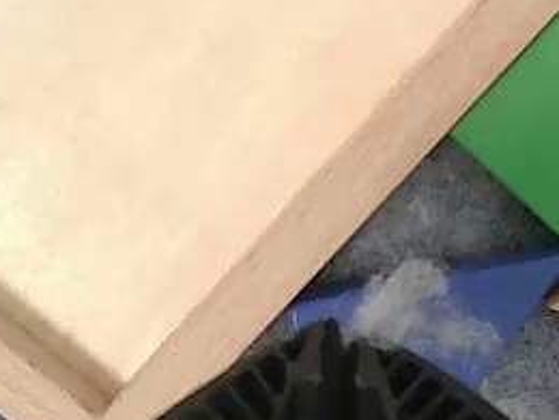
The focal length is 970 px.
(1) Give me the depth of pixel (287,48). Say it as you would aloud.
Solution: Sixteen centimetres.
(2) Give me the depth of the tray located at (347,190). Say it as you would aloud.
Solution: Sixteen centimetres.
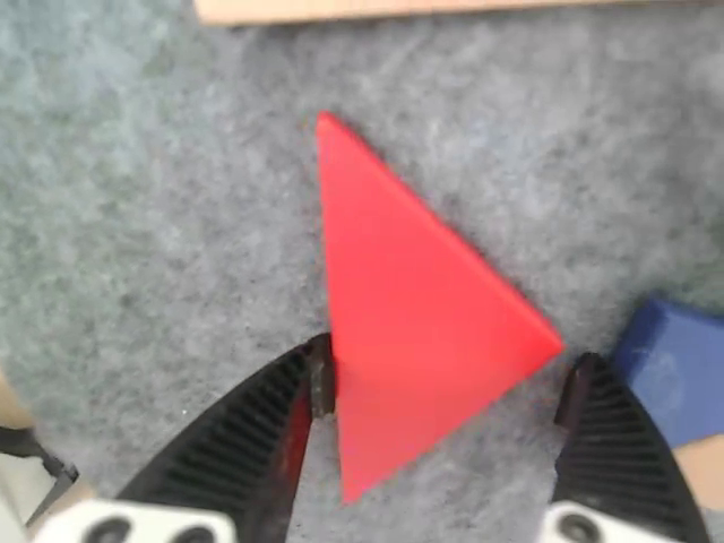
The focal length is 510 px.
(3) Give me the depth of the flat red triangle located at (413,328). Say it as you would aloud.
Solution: Eleven centimetres.
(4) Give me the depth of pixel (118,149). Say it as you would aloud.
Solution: Ten centimetres.
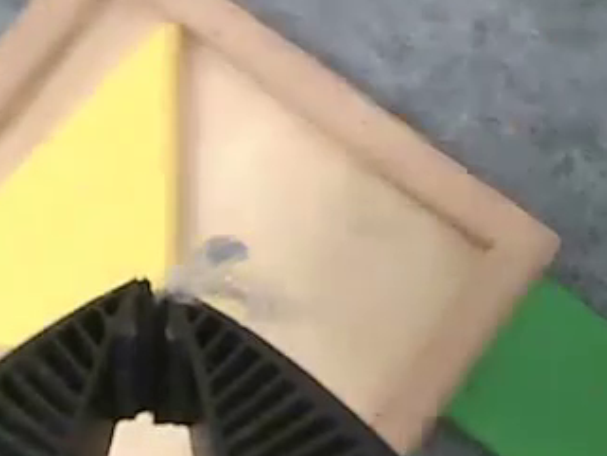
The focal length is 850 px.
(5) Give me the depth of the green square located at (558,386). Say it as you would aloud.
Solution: Nineteen centimetres.
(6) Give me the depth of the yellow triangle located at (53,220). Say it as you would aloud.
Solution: Nineteen centimetres.
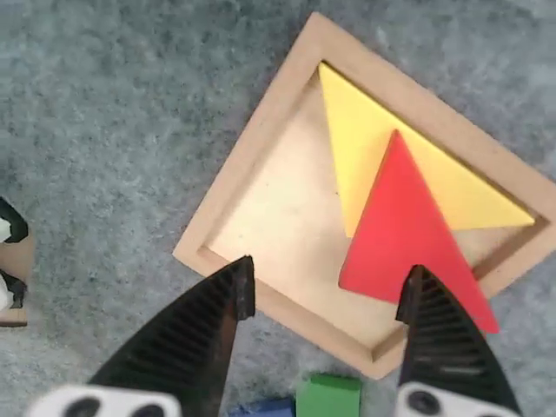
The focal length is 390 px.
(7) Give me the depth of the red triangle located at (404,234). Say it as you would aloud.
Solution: Fifteen centimetres.
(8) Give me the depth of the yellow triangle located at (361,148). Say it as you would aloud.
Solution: Fourteen centimetres.
